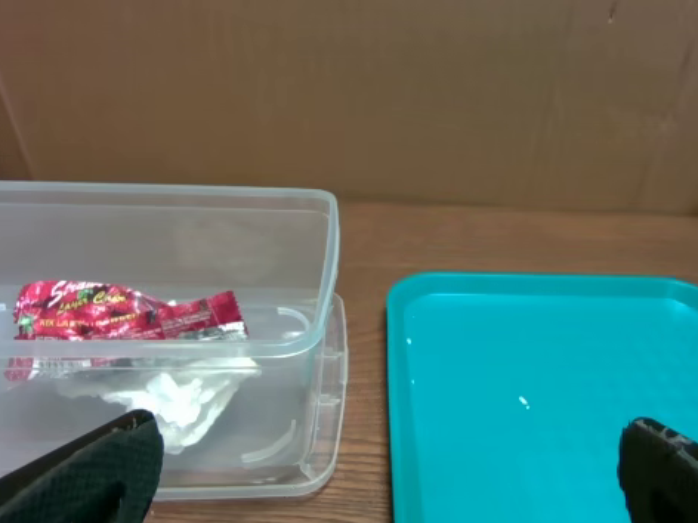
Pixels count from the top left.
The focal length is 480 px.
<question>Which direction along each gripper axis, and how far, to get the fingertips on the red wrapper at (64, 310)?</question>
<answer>Shift 7.5 inches to the left, 2.8 inches down and 6.4 inches forward.</answer>
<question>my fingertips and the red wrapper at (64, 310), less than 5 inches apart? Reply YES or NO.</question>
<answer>NO.</answer>
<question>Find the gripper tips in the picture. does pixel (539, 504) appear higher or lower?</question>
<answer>Pixel (539, 504) is lower in the picture.</answer>
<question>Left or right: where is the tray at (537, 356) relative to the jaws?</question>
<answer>From what I can see, right.</answer>
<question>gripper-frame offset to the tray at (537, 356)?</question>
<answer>The TCP reaches the tray at (537, 356) after a tool-frame translation of 4.3 inches to the right, 5.8 inches down and 8.9 inches forward.</answer>
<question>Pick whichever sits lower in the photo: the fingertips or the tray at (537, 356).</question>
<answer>The fingertips are lower in the photo.</answer>
